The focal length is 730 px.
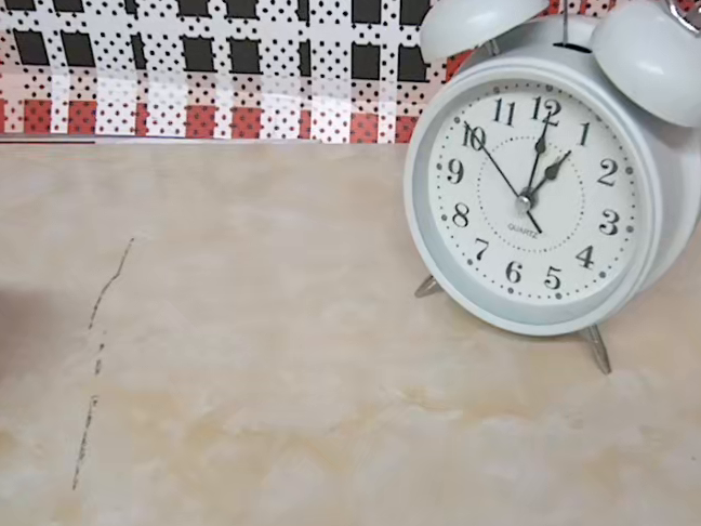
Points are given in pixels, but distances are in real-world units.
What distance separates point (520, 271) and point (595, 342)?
0.045 m

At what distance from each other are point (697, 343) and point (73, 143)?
1.214 feet

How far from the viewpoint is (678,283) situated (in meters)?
0.350

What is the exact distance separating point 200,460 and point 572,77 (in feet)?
0.606

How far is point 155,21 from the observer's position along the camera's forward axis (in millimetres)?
480

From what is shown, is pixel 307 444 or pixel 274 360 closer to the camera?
pixel 307 444

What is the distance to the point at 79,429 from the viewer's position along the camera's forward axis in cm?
28.0

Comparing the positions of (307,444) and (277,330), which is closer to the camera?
(307,444)

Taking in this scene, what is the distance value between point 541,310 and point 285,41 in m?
0.269

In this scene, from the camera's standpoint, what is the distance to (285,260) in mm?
366

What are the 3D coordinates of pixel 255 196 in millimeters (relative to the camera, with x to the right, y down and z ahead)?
(-52, -34, 414)

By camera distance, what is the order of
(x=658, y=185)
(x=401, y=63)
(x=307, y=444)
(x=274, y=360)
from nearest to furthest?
1. (x=658, y=185)
2. (x=307, y=444)
3. (x=274, y=360)
4. (x=401, y=63)

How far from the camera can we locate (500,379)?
29.9cm

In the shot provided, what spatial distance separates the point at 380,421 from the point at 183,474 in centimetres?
7.6

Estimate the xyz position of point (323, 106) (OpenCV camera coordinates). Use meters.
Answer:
(-0.016, -0.099, 0.504)

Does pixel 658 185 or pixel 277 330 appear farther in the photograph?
pixel 277 330

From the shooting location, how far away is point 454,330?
1.062ft

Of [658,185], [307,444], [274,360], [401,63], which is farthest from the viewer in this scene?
[401,63]

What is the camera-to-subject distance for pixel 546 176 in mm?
277

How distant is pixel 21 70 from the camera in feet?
1.646

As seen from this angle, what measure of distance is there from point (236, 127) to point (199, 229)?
0.139 m

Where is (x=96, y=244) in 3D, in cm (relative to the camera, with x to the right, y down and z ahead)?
(-12.8, -0.9, 37.7)

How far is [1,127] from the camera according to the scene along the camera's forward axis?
514 millimetres
